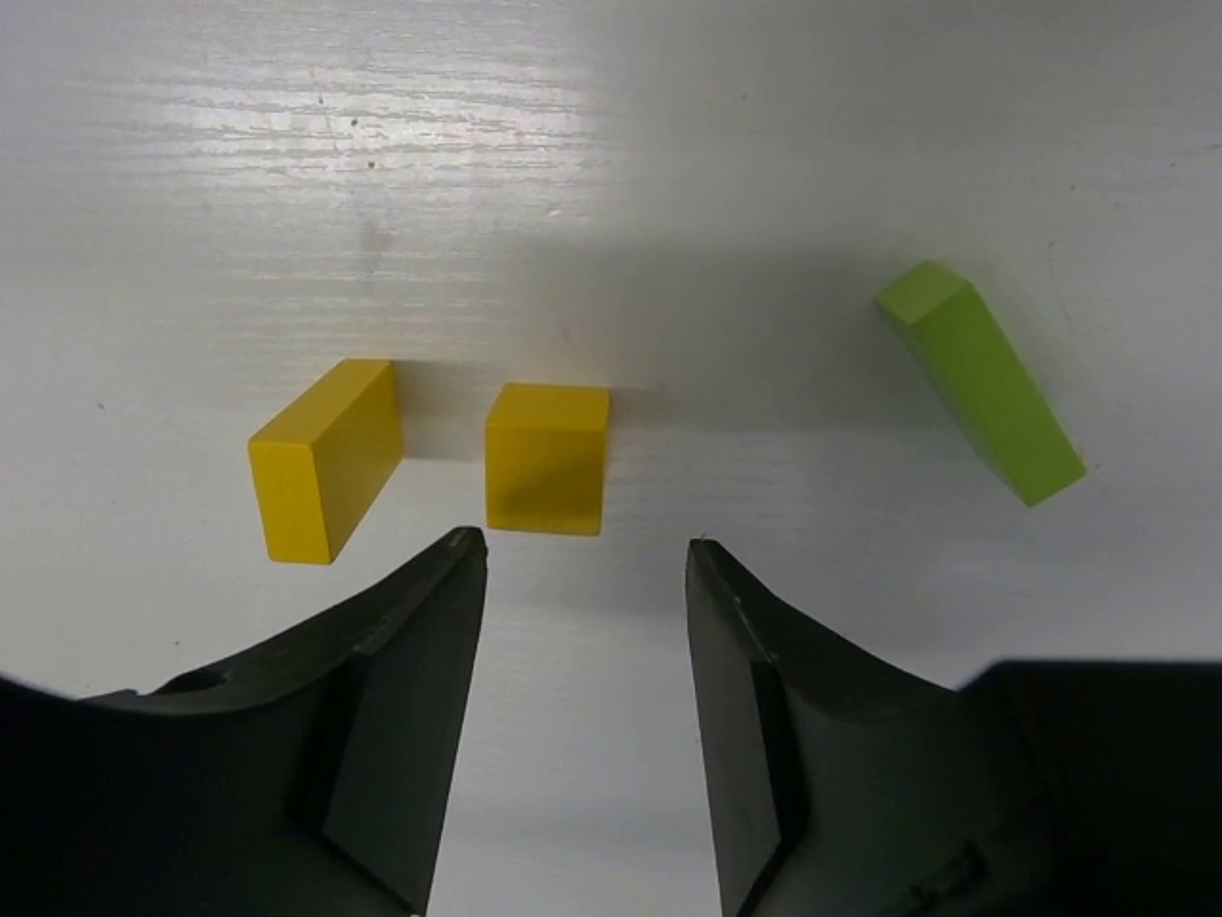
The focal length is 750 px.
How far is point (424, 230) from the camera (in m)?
0.161
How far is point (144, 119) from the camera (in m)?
0.154
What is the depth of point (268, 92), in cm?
15.1
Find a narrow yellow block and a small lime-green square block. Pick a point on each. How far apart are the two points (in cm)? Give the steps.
Narrow yellow block: at (325, 457), depth ≈ 13.5 cm
Small lime-green square block: at (936, 306), depth ≈ 13.9 cm
Difference in the image plane ≈ 11.6 cm
Depth difference = 13.9 - 13.5 = 0.4 cm
Distance = √(difference in the image plane² + depth difference²) = √(11.6² + 0.4²) = 11.6 cm
